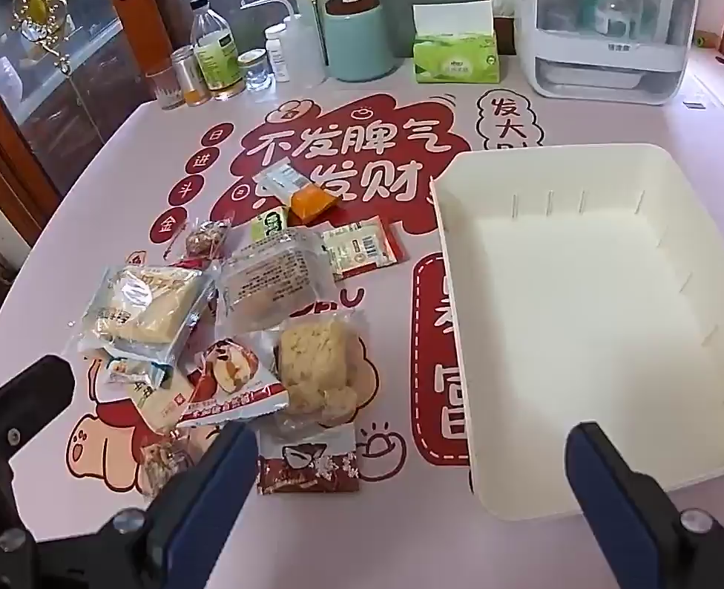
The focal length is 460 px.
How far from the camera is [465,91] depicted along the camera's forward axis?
0.621 m

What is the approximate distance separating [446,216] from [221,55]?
538 mm

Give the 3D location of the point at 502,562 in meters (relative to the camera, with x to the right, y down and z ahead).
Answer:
(0.094, 0.188, 0.266)

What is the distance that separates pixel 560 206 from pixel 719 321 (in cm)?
20.1

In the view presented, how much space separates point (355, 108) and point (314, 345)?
0.419 meters

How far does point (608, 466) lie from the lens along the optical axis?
8.5cm

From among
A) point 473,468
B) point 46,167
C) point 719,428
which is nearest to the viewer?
point 473,468

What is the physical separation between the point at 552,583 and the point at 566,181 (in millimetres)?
359

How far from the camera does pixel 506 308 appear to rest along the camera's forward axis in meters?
0.384

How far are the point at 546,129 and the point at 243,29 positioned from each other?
22.06 inches

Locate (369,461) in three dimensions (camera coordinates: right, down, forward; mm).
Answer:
(4, 128, 332)

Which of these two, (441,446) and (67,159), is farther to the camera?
(67,159)

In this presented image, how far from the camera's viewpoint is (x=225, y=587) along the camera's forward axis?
0.287 meters

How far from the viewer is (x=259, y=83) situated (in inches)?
29.13

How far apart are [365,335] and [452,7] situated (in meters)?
0.540

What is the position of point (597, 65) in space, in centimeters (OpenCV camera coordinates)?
(31.8, -32.3, 51.0)

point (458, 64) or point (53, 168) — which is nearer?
point (458, 64)

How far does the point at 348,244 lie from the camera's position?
0.450m

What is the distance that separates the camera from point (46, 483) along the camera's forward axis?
0.362 metres

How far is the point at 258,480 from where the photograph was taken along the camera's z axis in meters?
0.332

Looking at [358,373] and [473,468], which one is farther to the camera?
[358,373]

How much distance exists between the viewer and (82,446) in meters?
0.381

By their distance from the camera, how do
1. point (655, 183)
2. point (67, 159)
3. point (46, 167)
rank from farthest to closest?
point (67, 159)
point (46, 167)
point (655, 183)
